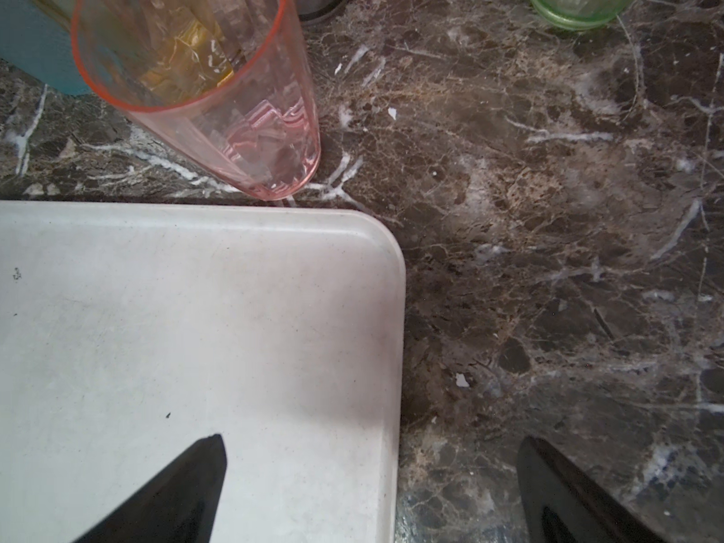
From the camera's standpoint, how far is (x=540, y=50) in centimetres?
19.5

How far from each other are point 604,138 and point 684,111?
1.85 inches

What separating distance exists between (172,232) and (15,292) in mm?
110

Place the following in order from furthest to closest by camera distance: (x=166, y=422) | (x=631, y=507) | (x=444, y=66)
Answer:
(x=444, y=66)
(x=166, y=422)
(x=631, y=507)

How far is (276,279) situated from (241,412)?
0.071 metres

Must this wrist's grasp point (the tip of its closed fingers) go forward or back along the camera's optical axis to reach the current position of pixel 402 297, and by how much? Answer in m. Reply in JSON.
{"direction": "forward", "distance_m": 0.065}

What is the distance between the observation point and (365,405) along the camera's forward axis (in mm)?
162

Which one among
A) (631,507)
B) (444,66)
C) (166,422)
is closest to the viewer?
(631,507)

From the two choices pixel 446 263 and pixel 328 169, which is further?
pixel 328 169

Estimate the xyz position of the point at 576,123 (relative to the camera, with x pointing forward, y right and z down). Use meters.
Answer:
(0.182, 0.129, -0.083)

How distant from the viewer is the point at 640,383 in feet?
0.494

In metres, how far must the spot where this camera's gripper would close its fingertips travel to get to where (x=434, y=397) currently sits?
0.077

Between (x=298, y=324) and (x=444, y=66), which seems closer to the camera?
(x=298, y=324)

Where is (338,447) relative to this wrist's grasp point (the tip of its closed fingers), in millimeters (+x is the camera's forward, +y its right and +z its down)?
(65, -15, 34)

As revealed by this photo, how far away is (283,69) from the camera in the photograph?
0.386ft

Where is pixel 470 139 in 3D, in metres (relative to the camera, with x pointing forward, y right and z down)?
(0.188, 0.067, -0.076)

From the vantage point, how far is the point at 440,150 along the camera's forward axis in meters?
0.189

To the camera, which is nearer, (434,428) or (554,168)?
(434,428)

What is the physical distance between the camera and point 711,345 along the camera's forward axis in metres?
0.150

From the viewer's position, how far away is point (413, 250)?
179 millimetres

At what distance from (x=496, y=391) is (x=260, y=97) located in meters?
0.167

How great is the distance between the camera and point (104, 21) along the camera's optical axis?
125 millimetres

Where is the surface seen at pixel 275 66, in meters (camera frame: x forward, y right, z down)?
(0.113, -0.031, -0.069)

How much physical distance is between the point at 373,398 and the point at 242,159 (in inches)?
5.03

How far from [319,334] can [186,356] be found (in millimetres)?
80

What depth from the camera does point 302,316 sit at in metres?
0.175

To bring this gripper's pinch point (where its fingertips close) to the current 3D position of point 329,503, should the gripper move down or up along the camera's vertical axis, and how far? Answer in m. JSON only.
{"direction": "down", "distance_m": 0.058}
